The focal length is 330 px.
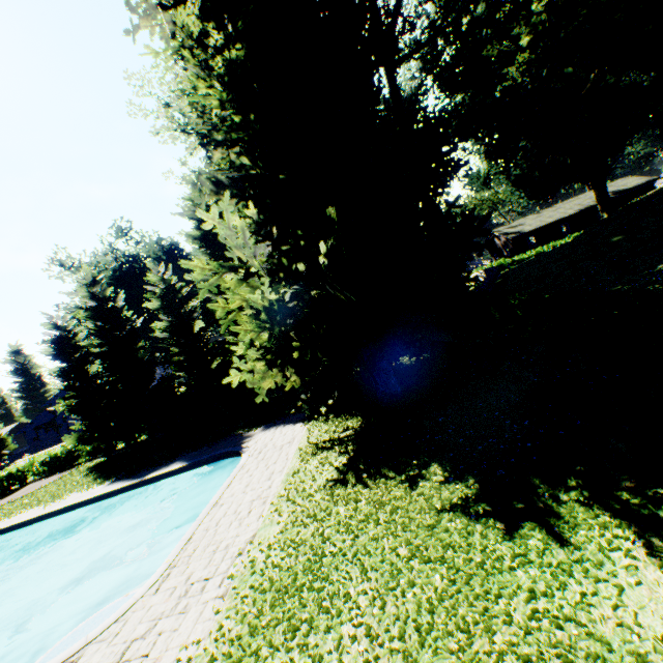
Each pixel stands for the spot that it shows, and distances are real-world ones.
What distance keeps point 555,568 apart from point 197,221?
2439 centimetres

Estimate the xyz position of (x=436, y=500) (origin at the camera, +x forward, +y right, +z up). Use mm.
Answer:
(6863, 2177, -3507)

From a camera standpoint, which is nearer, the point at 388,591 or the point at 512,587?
the point at 512,587

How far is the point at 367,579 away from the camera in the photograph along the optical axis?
18.5 feet

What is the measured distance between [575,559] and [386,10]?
15.2 metres

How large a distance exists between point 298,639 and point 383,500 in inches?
119

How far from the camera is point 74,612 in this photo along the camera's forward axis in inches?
475

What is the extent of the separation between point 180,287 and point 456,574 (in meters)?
24.2

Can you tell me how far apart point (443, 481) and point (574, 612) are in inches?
133

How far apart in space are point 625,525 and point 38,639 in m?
17.6

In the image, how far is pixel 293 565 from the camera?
6707mm

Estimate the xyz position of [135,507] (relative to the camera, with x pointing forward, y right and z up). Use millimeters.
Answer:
(17031, -10086, -9021)

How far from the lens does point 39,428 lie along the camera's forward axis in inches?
2432

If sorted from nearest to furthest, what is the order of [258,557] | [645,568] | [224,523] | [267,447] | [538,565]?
[645,568] < [538,565] < [258,557] < [224,523] < [267,447]

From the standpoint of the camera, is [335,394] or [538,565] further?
[335,394]

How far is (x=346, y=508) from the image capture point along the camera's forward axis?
25.5ft

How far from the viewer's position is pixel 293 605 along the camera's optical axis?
5.68 m

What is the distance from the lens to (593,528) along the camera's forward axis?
496cm

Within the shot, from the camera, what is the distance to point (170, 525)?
619 inches

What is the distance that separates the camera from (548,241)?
163 ft

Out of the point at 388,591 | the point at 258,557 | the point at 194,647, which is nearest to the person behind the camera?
the point at 388,591

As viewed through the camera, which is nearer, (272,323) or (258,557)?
(258,557)

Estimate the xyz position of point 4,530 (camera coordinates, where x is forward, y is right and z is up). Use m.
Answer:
(18.16, -17.90, -10.92)
